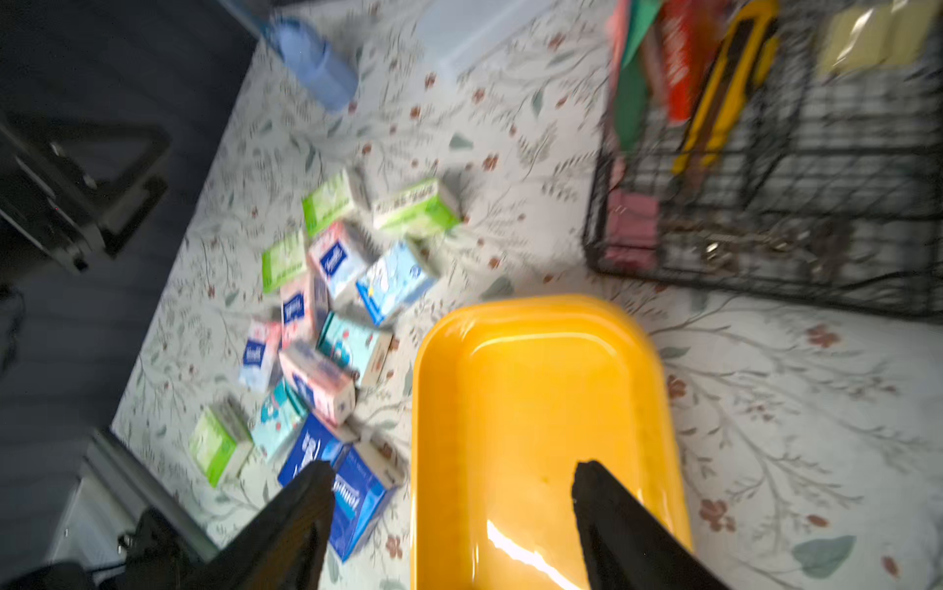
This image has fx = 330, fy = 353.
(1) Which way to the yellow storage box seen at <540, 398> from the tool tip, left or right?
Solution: right
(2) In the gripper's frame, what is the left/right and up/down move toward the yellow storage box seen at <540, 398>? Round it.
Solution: right by 7 cm, down by 11 cm
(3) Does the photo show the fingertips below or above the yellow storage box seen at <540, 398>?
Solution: below
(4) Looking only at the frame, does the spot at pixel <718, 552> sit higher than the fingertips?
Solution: no
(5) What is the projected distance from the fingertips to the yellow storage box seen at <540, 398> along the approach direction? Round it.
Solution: 14 cm
